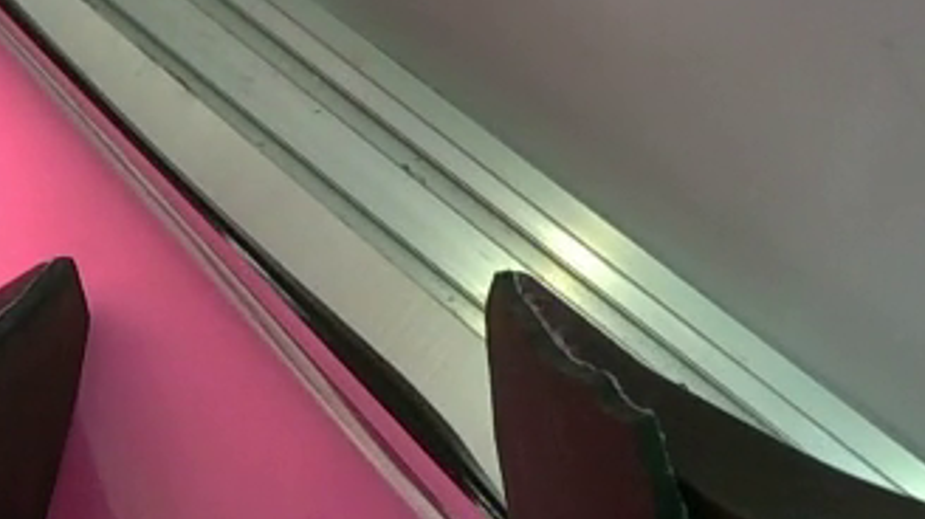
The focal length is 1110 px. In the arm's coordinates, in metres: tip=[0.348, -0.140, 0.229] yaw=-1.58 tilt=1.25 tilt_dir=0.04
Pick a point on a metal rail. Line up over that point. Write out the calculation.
Metal rail: at (356, 215)
Spot straight below the gripper: (296, 318)
Error right in the image ≈ -0.016 m (as if seen from straight overhead; perspective puts the point's pixel right of the landing spot)
Error up in the image ≈ 0.083 m
Image right, in the arm's axes = (cos(yaw), sin(yaw)) = (cos(-1.58), sin(-1.58)) = (-0.009, -1.000)
Image up, in the arm's axes = (-sin(yaw), cos(yaw)) = (1.000, -0.009)
Move = error right × image right + error up × image up = -0.016 × (-0.009, -1.000) + 0.083 × (1.000, -0.009) = (0.083, 0.015) m
Goal = tip + move = (0.348, -0.140) + (0.083, 0.015) = (0.431, -0.125) m
Length of the move = √(0.083² + 0.015²) = 0.084 m
Lined up to begin with (within 0.02 m)? 0.084 ≥ 0.02, so no
